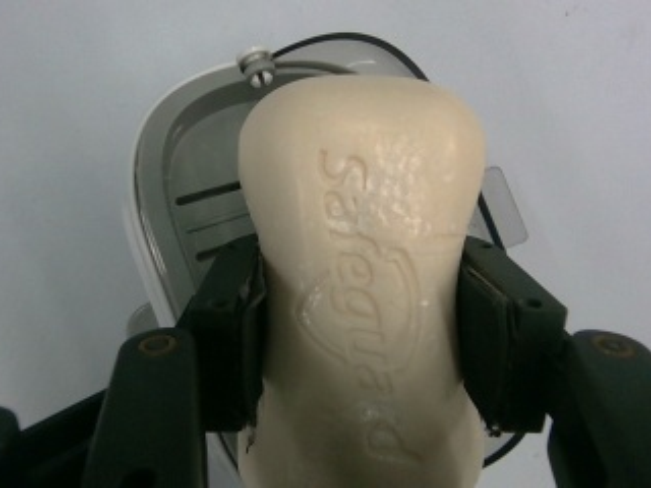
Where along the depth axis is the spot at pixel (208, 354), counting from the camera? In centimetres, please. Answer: The depth is 7.2 cm.
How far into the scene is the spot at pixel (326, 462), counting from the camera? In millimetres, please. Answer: About 78 mm from the camera.
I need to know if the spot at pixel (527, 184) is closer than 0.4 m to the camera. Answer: yes
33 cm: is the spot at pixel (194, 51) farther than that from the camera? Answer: no
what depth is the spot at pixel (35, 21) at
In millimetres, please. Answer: It's about 157 mm away.
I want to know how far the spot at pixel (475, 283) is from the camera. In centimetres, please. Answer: 8.2 cm, roughly.
